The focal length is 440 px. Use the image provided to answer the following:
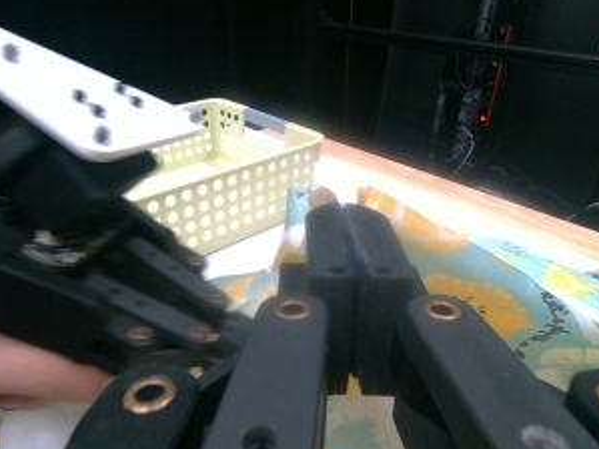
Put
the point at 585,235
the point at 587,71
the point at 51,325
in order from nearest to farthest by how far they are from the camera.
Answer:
1. the point at 51,325
2. the point at 585,235
3. the point at 587,71

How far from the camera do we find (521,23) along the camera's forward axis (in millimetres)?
1733

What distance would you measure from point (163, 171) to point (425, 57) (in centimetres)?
123.0

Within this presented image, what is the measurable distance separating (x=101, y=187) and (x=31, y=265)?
0.113 feet

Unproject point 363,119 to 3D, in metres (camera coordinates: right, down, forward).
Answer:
(0.222, -0.364, 1.509)

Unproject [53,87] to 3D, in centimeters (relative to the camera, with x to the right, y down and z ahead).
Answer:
(-7.3, -4.1, 13.1)

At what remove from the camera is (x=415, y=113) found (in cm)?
157.4

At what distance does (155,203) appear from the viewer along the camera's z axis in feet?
1.11

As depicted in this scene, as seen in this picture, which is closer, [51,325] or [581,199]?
[51,325]

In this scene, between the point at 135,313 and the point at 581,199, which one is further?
the point at 581,199

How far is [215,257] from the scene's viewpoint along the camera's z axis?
0.40 m

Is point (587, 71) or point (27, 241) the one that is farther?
point (587, 71)

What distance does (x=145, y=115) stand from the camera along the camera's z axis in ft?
0.48

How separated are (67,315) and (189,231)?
0.788 feet

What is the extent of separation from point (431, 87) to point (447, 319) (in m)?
1.66

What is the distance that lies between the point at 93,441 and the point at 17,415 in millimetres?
270

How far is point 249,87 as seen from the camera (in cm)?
144.8

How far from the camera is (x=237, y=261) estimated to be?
0.40m

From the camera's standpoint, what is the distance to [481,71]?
184.0 cm

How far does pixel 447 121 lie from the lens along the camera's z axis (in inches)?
73.13

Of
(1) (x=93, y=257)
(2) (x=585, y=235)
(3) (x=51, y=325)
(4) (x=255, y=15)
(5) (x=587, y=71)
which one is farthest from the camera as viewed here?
(4) (x=255, y=15)

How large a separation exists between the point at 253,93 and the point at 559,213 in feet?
4.03

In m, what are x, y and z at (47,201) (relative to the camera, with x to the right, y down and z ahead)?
(-0.080, -0.007, 0.140)
